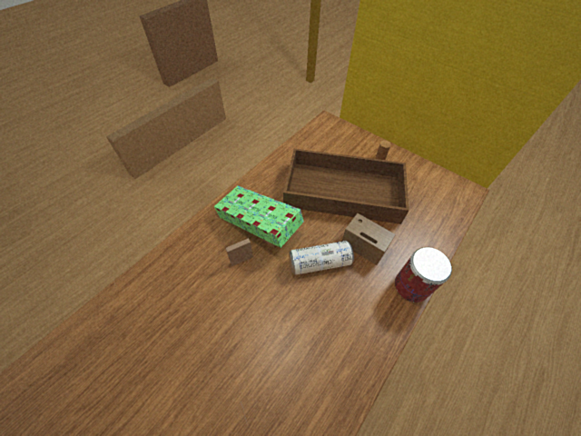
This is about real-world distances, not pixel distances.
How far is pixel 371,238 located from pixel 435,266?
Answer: 5.4 inches
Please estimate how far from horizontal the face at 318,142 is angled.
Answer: 0°
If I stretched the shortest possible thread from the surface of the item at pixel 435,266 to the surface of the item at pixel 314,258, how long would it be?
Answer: 3.8 inches
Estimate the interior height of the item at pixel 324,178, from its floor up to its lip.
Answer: 2.0 inches
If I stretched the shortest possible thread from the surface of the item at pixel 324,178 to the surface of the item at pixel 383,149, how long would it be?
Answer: 2.2 inches
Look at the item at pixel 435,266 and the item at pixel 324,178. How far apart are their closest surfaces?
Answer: 4.9 inches
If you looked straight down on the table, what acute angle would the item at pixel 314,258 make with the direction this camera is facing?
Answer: 77°
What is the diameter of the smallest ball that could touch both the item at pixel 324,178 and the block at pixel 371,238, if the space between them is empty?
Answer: 1.3 inches
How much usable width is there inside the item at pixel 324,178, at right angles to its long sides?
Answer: 5.7 inches
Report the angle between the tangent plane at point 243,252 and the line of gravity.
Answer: 0°
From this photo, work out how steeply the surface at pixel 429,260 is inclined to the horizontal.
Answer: 0°
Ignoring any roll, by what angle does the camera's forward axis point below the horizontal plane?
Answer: 55°
